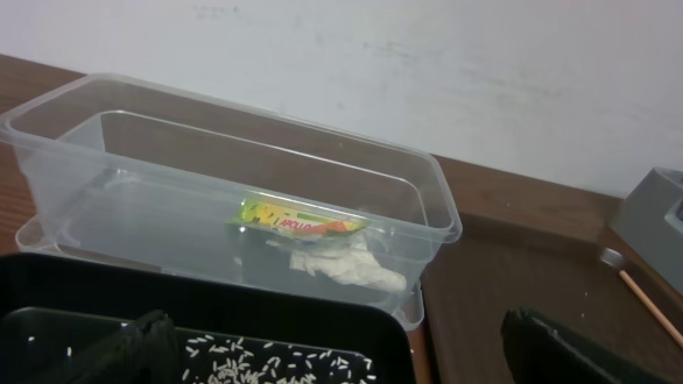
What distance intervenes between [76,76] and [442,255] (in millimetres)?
567

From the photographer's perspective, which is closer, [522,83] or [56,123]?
[56,123]

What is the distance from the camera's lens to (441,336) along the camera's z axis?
30.6 centimetres

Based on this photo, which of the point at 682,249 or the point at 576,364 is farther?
the point at 682,249

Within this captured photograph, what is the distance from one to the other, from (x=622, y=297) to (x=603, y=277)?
0.096 feet

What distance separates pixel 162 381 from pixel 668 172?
674 millimetres

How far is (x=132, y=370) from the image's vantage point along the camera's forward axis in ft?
0.256

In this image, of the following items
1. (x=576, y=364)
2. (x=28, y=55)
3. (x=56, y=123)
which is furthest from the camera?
(x=28, y=55)

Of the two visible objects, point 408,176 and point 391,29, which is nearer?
point 408,176

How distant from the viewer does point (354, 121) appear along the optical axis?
1.956ft

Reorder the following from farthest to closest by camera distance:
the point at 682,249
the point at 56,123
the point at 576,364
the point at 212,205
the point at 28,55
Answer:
the point at 28,55 > the point at 682,249 > the point at 56,123 > the point at 212,205 > the point at 576,364

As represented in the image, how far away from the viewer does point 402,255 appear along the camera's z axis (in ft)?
0.905

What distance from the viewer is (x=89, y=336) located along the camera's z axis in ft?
0.773

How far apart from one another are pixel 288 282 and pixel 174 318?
84mm

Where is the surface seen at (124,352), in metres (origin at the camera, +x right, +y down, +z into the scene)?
(-0.044, 0.032, 0.075)

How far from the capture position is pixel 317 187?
1.266 feet

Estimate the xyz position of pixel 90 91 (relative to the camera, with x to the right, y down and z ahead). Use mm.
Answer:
(-208, -84, 310)

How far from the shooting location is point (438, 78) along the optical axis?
0.561 metres

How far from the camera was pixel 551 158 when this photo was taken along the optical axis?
24.75 inches

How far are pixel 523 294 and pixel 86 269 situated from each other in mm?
376

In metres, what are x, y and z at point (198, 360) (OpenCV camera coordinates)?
(-0.092, 0.108, 0.241)

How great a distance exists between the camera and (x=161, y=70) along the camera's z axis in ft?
1.826

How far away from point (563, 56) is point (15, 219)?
66.8 centimetres
